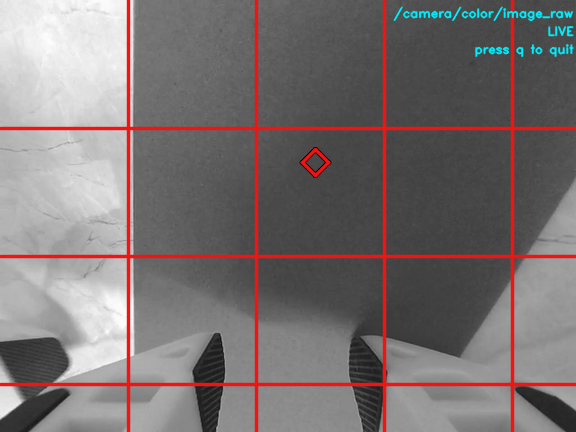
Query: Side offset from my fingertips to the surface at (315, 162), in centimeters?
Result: Right 0.5 centimetres
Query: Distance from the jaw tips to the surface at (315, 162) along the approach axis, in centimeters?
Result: 0.6 centimetres
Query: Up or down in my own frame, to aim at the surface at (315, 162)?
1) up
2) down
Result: 1
